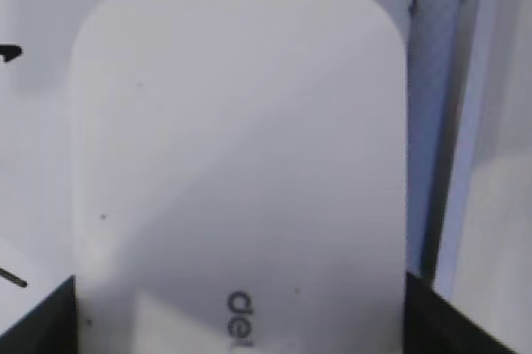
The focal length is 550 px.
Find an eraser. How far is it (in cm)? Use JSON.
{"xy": [239, 201], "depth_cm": 9.9}
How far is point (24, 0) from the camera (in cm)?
12.9
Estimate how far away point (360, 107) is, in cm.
9.8
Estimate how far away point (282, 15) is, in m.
0.10
